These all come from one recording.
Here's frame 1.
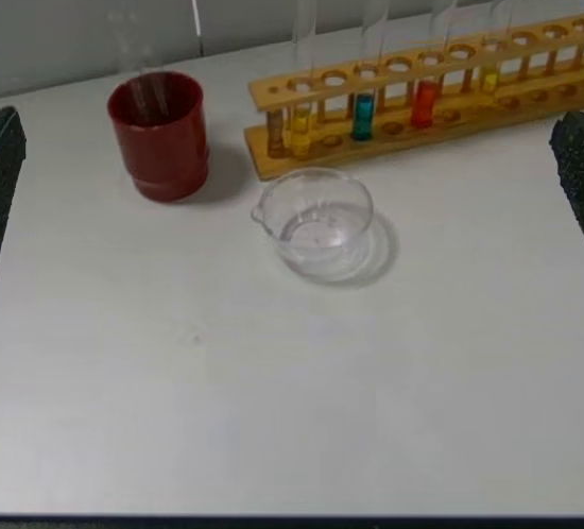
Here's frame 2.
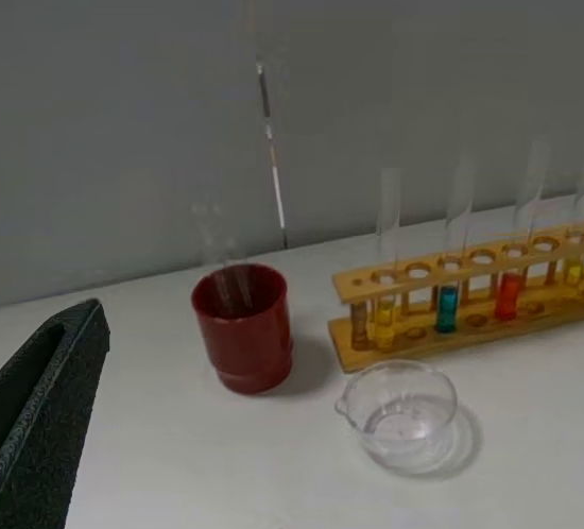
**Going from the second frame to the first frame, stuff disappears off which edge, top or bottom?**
Top

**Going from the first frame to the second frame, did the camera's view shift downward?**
No

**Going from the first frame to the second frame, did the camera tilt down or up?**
Up

